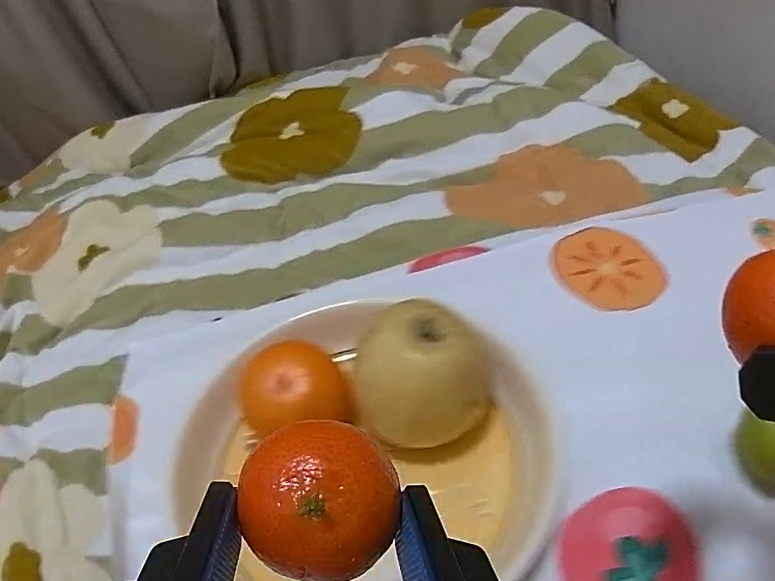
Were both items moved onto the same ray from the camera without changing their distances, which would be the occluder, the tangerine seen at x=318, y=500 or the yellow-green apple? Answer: the tangerine
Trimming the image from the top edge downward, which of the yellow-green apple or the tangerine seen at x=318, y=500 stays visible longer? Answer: the tangerine
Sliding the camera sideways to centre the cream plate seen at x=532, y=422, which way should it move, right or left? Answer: right
